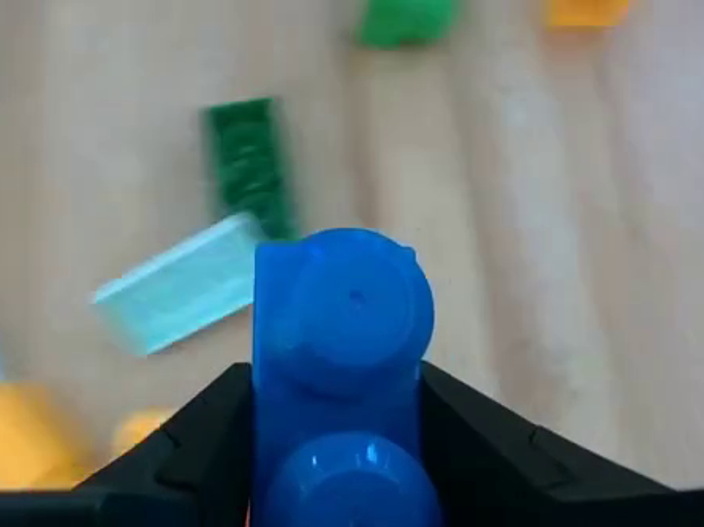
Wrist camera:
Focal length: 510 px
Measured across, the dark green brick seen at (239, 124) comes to 2.9 cm.
